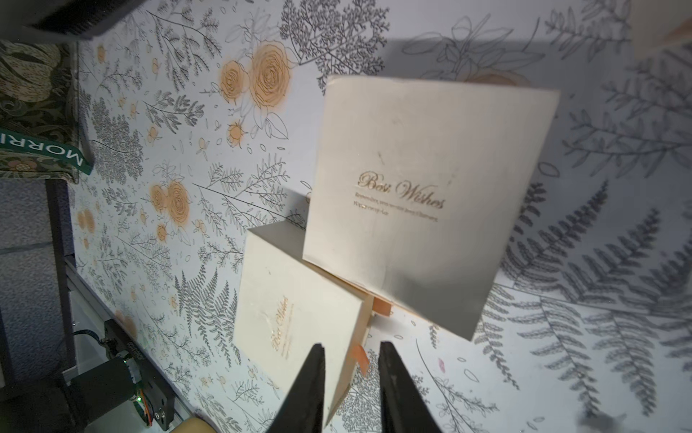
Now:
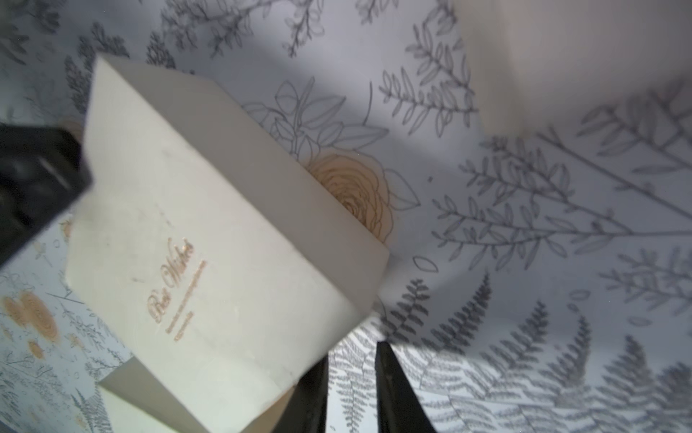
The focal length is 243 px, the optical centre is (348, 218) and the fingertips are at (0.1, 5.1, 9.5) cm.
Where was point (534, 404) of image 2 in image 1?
[628, 310]
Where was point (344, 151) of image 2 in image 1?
[500, 71]
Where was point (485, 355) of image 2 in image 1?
[587, 258]
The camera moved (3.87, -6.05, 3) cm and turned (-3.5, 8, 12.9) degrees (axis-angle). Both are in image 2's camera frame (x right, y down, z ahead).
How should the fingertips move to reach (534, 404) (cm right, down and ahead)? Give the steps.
Match in image 1: (628, 310)
Lens distortion: small
Without the rotation = (628, 310) rotated by (3.5, -8, -12.9) degrees = (566, 231)
Parallax in y = 231 - 404 = -173 px
Pixels from centre = 231 - 218 = 13 px
Depth = (focal length · move down - pixels from centre · move ahead) / parallax = (243 · (-6.05) - 13 · 3) / (-173) = (-1470.15 - 39) / (-173) = -1509.15 / (-173) = 8.7 cm
Right of the camera ≈ 6.7 cm
Down from the camera ≈ 6.2 cm
From the fingertips = (right, down, depth) - fingertips = (6.7, 6.2, 8.7) - (0.1, 5.1, 9.5) = (6.6, 1.1, -0.8) cm
Would closing now pinch that exact spot? no
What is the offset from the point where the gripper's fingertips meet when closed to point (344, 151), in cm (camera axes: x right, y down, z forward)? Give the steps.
Match in image 1: (500, 71)
Lens distortion: small, but non-square pixels can throw off triangulation
Depth by eye ≈ 8.5 cm
Right of the camera ≈ -0.1 cm
Down from the camera ≈ -2.2 cm
From the fingertips = (right, down, depth) - fingertips = (-0.1, -2.2, 8.5) - (0.1, 5.1, 9.5) = (-0.2, -7.3, -1.0) cm
Would closing now pinch that exact spot? no
